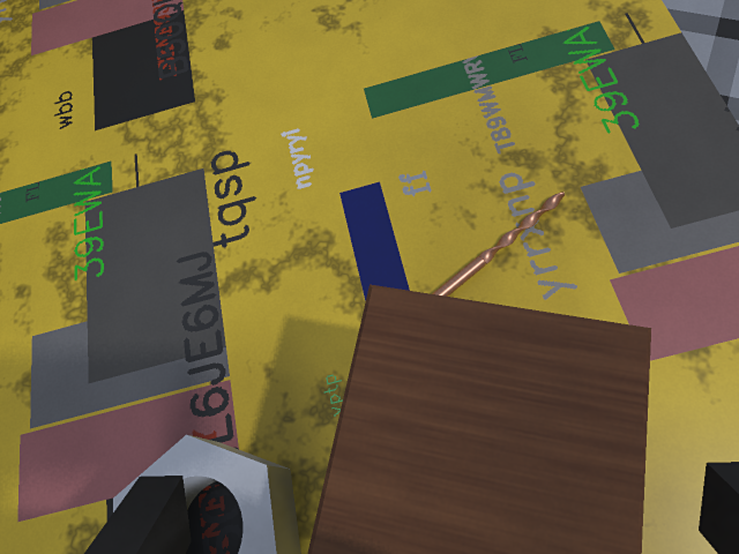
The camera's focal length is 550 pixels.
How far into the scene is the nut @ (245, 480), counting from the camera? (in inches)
5.1 in.
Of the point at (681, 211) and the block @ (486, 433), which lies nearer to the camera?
The block @ (486, 433).
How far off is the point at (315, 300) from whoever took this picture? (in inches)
6.5 in.
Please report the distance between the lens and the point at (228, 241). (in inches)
7.0 in.
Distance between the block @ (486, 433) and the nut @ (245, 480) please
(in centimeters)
6.3 cm.
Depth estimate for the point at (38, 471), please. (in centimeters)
15.8 cm.
